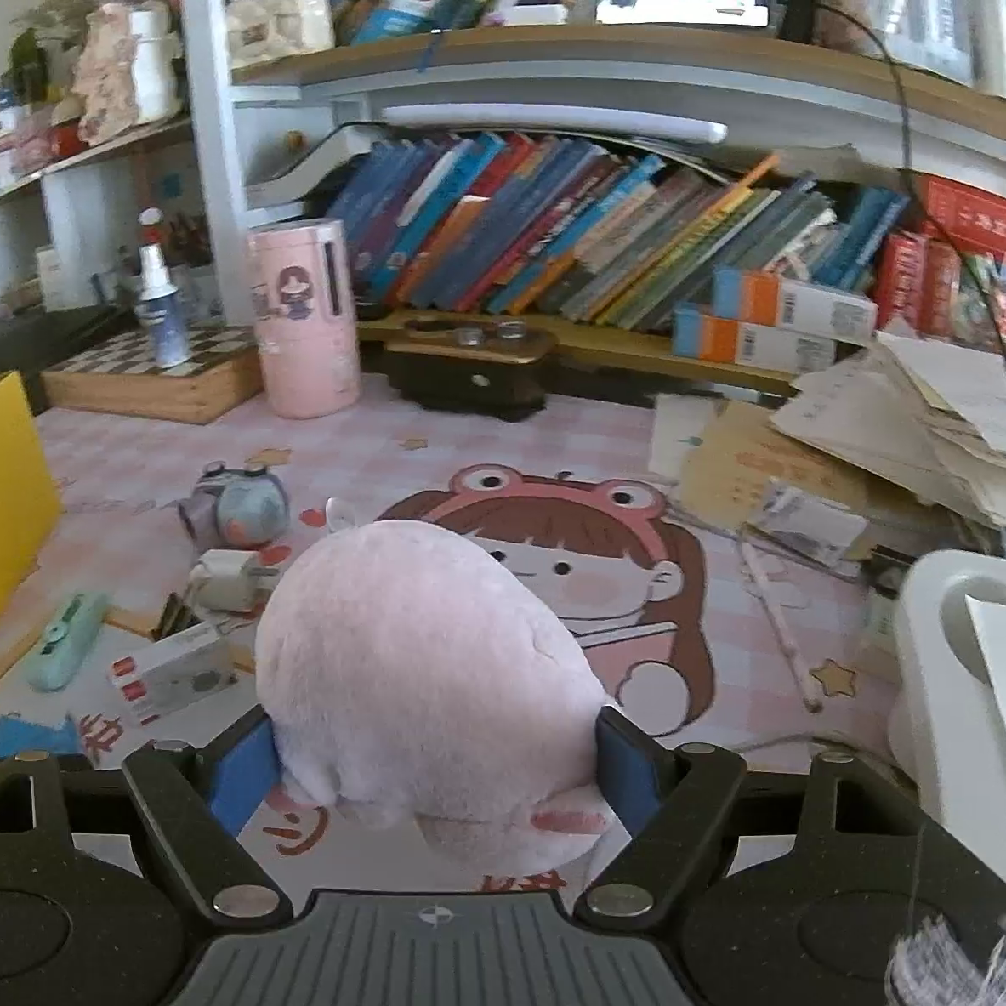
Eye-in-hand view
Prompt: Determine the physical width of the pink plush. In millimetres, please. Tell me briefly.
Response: Around 76mm across.

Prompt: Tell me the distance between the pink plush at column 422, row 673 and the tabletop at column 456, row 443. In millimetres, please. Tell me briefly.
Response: They're about 353mm apart.

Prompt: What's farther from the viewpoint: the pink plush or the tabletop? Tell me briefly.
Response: The farther one is the tabletop.

